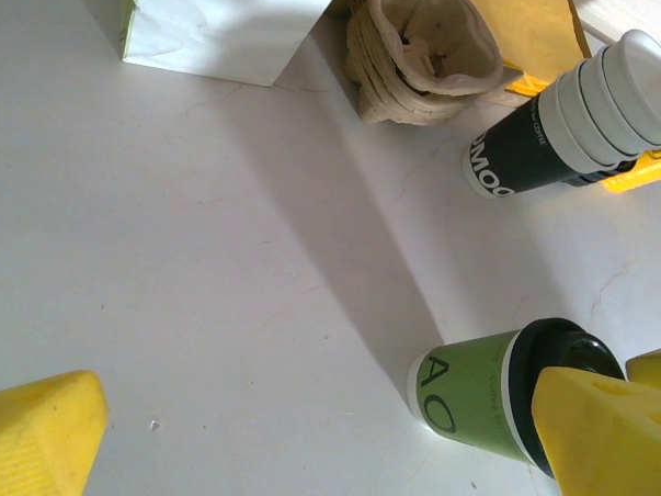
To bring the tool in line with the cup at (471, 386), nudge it right.
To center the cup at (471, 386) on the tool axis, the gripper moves 0.093 m to the right and 0.120 m down.
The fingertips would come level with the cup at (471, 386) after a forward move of 0.120 m.
